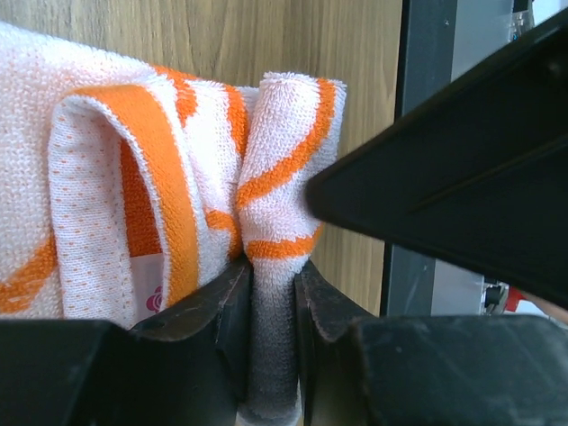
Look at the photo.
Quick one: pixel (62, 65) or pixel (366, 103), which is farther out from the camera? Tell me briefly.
The more distant is pixel (366, 103).
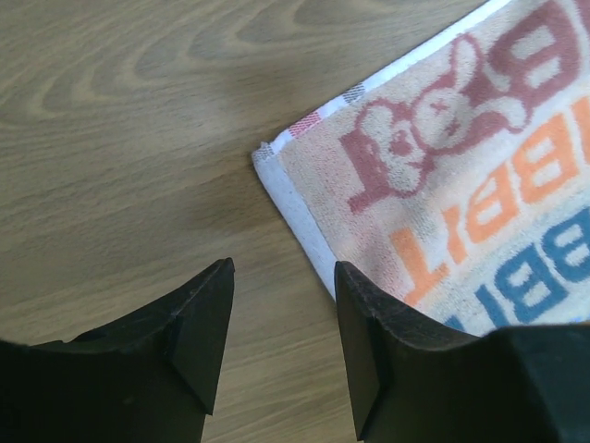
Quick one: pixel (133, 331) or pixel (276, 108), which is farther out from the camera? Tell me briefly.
The more distant is pixel (276, 108).
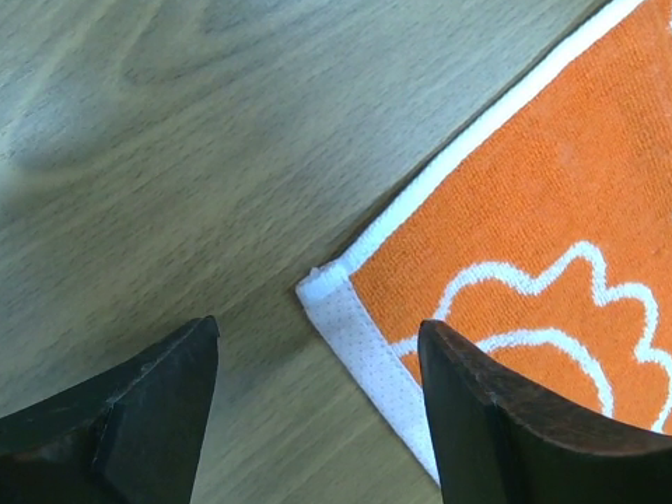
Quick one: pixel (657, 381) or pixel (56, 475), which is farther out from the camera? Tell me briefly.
The more distant is pixel (657, 381).
